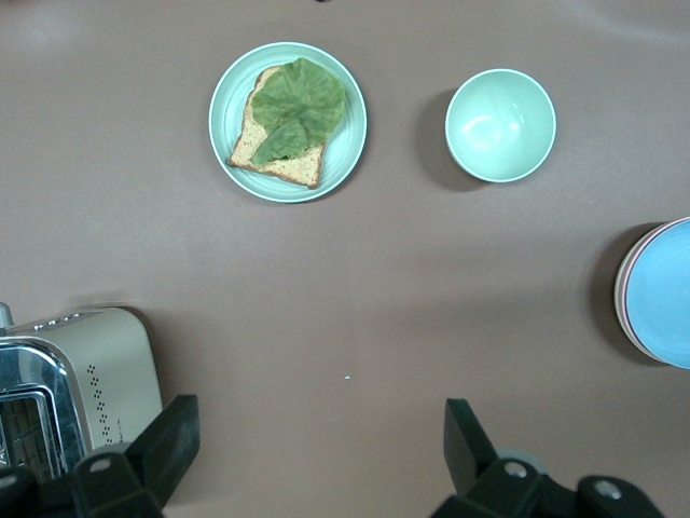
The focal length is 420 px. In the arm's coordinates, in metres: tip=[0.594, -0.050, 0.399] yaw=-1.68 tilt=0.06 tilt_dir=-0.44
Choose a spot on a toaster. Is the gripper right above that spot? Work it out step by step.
Toaster: pixel (80, 393)
Where the gripper would land: (336, 299)
Gap right in the picture ~ -0.248 m
Gap up in the picture ~ -0.068 m
Picture right, in the arm's axes = (cos(yaw), sin(yaw)) = (cos(-1.68), sin(-1.68)) = (-0.109, -0.994)
Picture up, in the arm's axes = (-sin(yaw), cos(yaw)) = (0.994, -0.109)
Move = gap right * picture right + gap up * picture up = -0.248 * (-0.109, -0.994) + (-0.068) * (0.994, -0.109) = (-0.041, 0.254) m
Target = tip + move = (0.594, -0.050) + (-0.041, 0.254) = (0.553, 0.204) m
Distance to move = sqrt((-0.041)**2 + 0.254**2) = 0.257 m
Lined up (within 0.02 m)? 0.257 >= 0.02, so no
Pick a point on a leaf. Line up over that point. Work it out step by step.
Leaf: pixel (298, 105)
Where the gripper would land: (336, 299)
Gap right in the picture ~ -0.043 m
Gap up in the picture ~ 0.248 m
Picture right, in the arm's axes = (cos(yaw), sin(yaw)) = (cos(-1.68), sin(-1.68)) = (-0.109, -0.994)
Picture up, in the arm's axes = (-sin(yaw), cos(yaw)) = (0.994, -0.109)
Move = gap right * picture right + gap up * picture up = -0.043 * (-0.109, -0.994) + 0.248 * (0.994, -0.109) = (0.251, 0.016) m
Target = tip + move = (0.594, -0.050) + (0.251, 0.016) = (0.845, -0.034) m
Distance to move = sqrt(0.251**2 + 0.016**2) = 0.252 m
Lined up before the move (within 0.02 m)? 0.252 >= 0.02, so no
